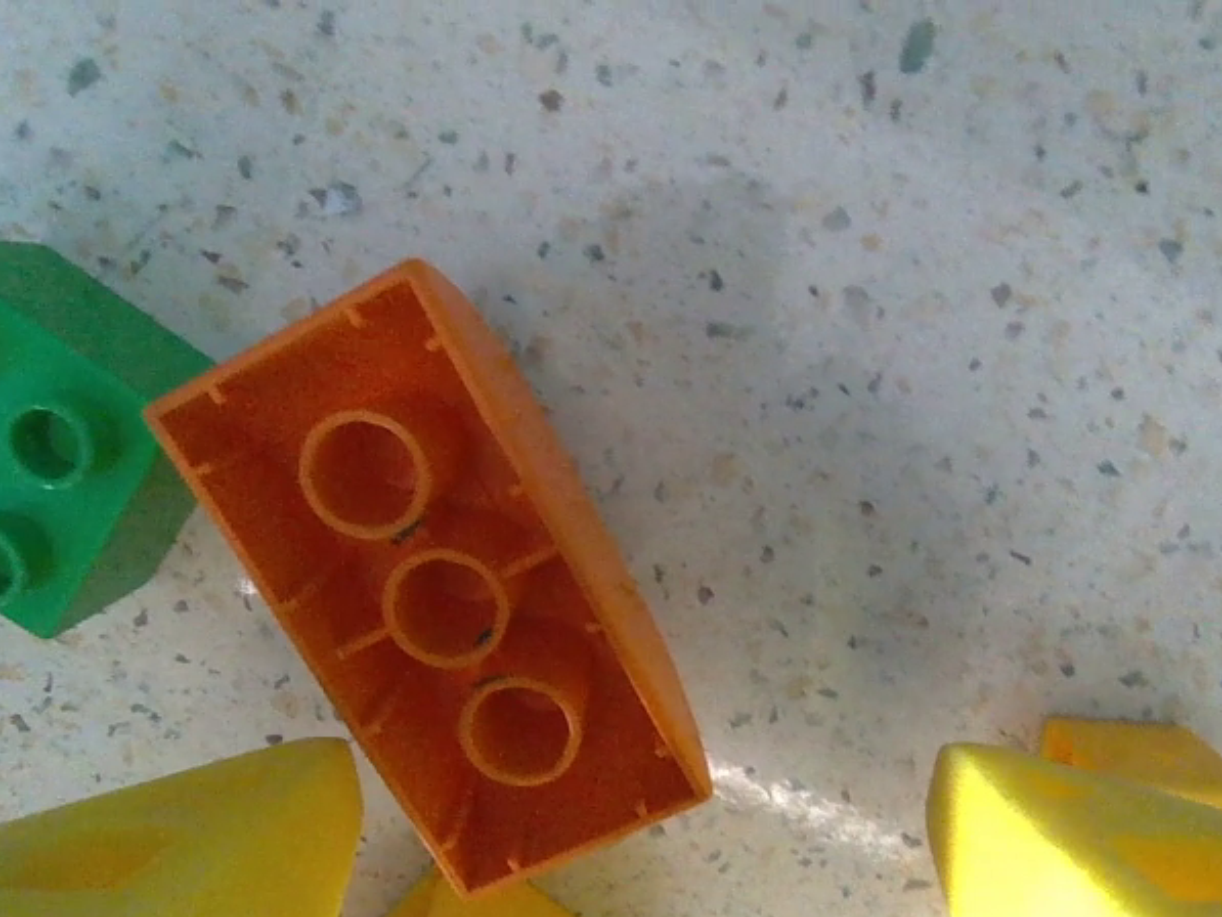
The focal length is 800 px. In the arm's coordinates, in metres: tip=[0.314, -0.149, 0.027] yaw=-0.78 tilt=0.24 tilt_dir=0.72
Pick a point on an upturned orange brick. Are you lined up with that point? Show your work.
Upturned orange brick: at (437, 584)
Going straight down, the gripper lands at: (641, 782)
Error right in the image ≈ -0.023 m
Error up in the image ≈ 0.023 m
Image right, in the arm's axes = (cos(yaw), sin(yaw)) = (cos(-0.78), sin(-0.78)) = (0.711, -0.703)
Image up, in the arm's axes = (-sin(yaw), cos(yaw)) = (0.703, 0.711)
Move = error right × image right + error up × image up = -0.023 × (0.711, -0.703) + 0.023 × (0.703, 0.711) = (0.000, 0.033) m
New position = tip + move = (0.314, -0.149) + (0.000, 0.033) = (0.314, -0.116) m
Length of the move = √(0.000² + 0.033²) = 0.033 m
Lined up (within 0.02 m)? 0.033 ≥ 0.02, so no
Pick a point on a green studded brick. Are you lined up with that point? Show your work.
Green studded brick: at (48, 473)
Going straight down, the gripper lands at: (641, 782)
Error right in the image ≈ -0.060 m
Error up in the image ≈ 0.038 m
Image right, in the arm's axes = (cos(yaw), sin(yaw)) = (cos(-0.78), sin(-0.78)) = (0.711, -0.703)
Image up, in the arm's axes = (-sin(yaw), cos(yaw)) = (0.703, 0.711)
Move = error right × image right + error up × image up = -0.060 × (0.711, -0.703) + 0.038 × (0.703, 0.711) = (-0.016, 0.069) m
New position = tip + move = (0.314, -0.149) + (-0.016, 0.069) = (0.298, -0.080) m
Length of the move = √((-0.016)² + 0.069²) = 0.071 m
Lined up (within 0.02 m)? 0.071 ≥ 0.02, so no
